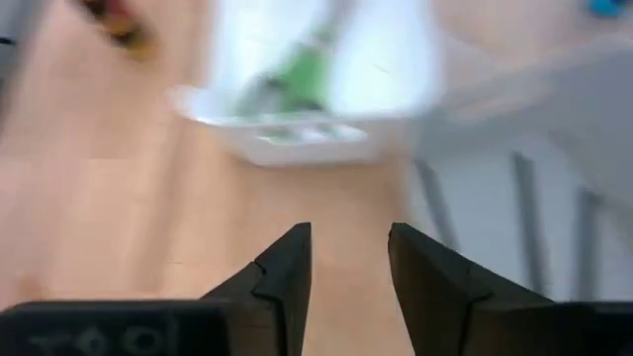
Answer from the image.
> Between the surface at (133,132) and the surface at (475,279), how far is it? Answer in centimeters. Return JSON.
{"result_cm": 27.4}
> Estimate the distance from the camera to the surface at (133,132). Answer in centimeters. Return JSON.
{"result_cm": 26.0}
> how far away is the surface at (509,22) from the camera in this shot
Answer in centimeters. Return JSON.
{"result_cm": 26.2}
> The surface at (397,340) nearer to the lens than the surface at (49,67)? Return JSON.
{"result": true}
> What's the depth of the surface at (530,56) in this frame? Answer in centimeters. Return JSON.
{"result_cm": 25.0}
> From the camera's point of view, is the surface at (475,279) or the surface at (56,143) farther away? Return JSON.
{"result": "surface at (56,143)"}
